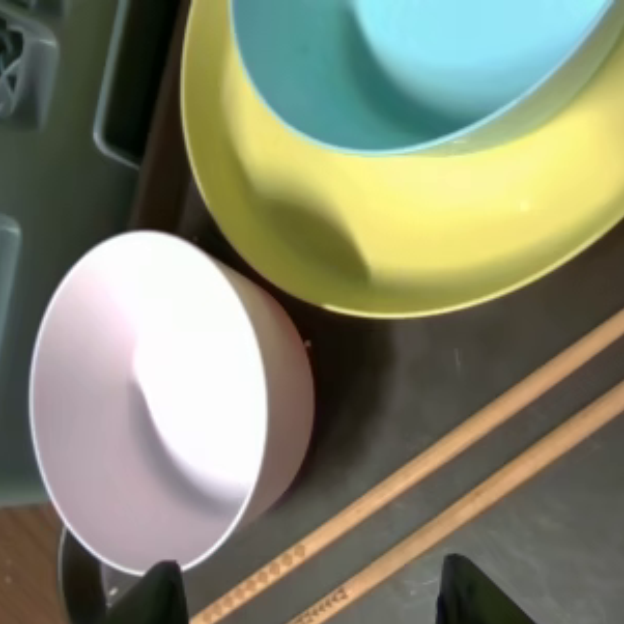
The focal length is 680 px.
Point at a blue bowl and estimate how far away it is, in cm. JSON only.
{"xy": [390, 75], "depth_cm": 22.6}
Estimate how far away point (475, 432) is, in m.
0.214
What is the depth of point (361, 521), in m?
0.238
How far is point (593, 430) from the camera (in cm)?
19.4
